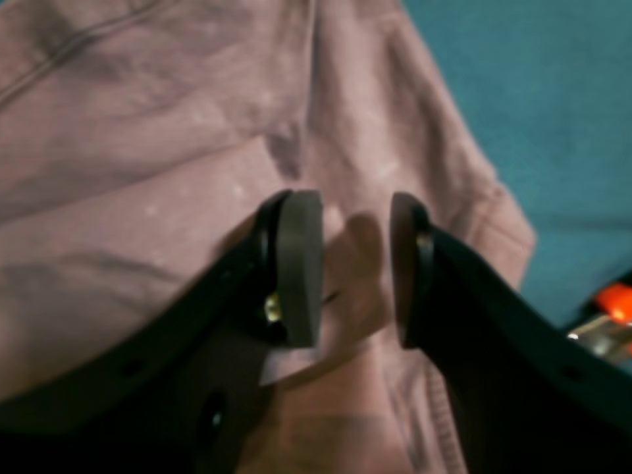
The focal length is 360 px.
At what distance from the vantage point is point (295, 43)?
0.119 m

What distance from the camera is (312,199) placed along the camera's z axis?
95 millimetres

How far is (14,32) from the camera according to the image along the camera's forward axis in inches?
4.96

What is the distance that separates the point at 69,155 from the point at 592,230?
183 mm

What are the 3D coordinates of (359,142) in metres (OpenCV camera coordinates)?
(0.015, -0.032, 0.120)

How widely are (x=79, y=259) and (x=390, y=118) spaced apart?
0.114 meters

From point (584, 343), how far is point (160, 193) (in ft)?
0.513

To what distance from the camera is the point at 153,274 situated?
0.129 m

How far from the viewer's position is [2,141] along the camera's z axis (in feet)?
0.434

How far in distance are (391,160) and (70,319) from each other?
0.124 meters

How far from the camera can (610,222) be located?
4.63 inches

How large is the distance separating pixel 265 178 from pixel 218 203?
0.060 ft

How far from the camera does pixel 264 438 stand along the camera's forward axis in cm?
13.6

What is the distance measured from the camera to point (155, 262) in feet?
0.422

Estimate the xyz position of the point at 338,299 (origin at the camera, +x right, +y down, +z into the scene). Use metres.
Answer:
(0.008, 0.022, 0.125)

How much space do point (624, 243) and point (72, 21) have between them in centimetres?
20.2

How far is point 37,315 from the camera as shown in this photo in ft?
0.441

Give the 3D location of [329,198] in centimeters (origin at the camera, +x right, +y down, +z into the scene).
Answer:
(0.5, -1.3, 12.4)
